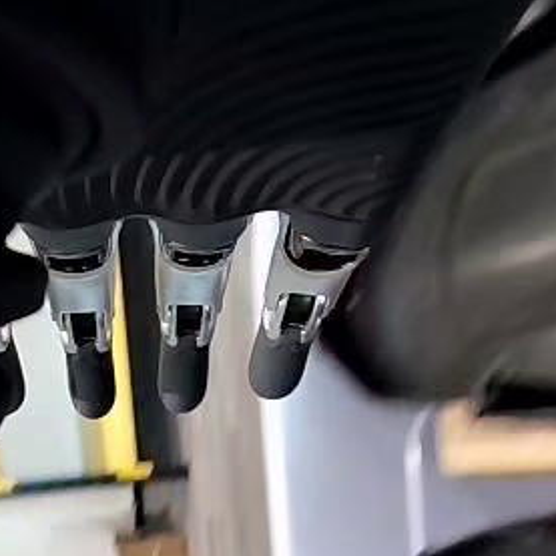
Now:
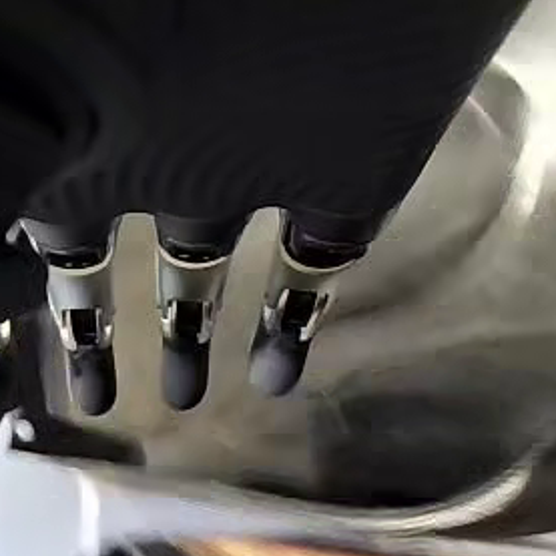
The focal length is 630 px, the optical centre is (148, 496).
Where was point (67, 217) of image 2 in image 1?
on the gripper
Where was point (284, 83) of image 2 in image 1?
on the gripper
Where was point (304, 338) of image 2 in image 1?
on the gripper
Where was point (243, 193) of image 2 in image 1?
on the gripper
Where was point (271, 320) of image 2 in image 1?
on the gripper
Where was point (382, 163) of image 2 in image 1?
on the gripper
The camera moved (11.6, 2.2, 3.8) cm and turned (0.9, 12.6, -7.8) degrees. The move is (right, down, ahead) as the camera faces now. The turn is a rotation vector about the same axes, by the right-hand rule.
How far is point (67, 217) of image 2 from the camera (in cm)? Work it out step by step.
In image 1: it moves with the camera, so can't triangulate
Estimated depth: about 8.4 cm
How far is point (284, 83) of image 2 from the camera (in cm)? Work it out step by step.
In image 1: it moves with the camera, so can't triangulate
Estimated depth: about 6.1 cm
